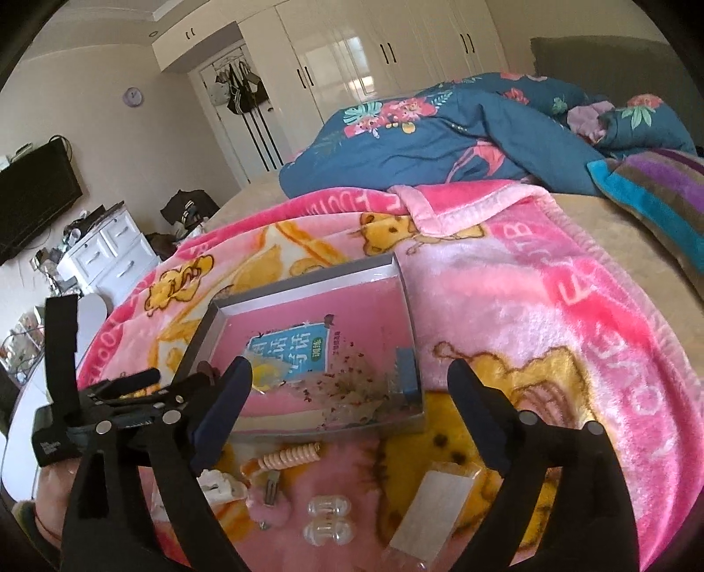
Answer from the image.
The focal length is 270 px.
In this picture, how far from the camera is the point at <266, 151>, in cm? approx. 293.0 centimetres
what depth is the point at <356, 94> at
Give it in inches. approx. 79.8 inches
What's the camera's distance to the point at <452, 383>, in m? approx. 0.106 metres
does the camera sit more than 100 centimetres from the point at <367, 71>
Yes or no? yes
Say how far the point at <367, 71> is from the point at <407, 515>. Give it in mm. approx. 2756 millimetres
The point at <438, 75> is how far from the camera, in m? approx. 1.822 metres
